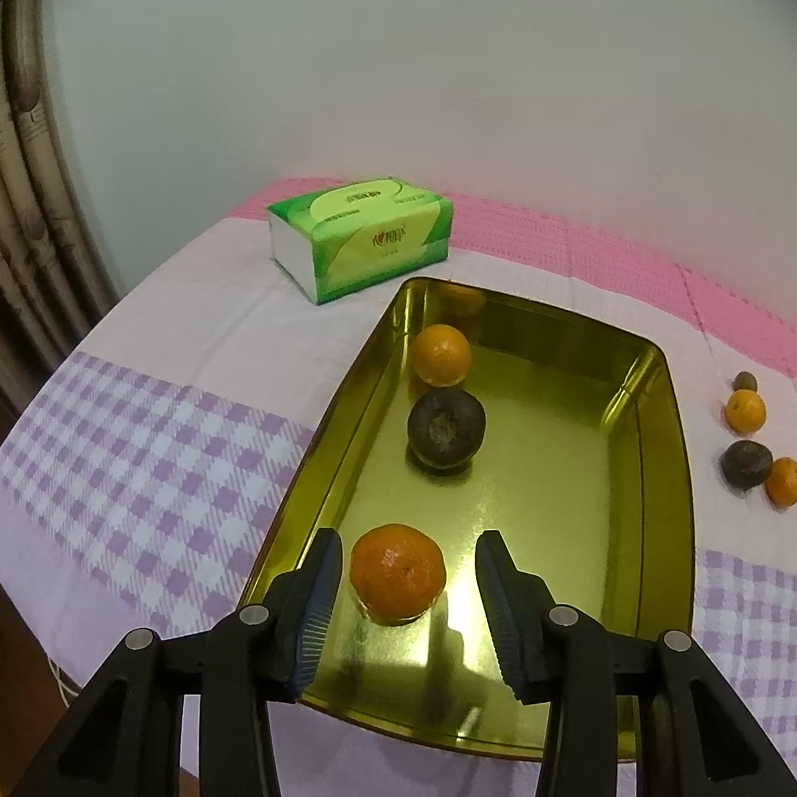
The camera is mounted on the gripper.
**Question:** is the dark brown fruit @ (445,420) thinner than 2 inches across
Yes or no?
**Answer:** yes

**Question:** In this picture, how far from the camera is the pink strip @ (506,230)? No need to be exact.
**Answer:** ~15 inches

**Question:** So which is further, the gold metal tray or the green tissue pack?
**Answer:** the green tissue pack

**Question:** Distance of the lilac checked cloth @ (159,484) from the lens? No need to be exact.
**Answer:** ~8 inches

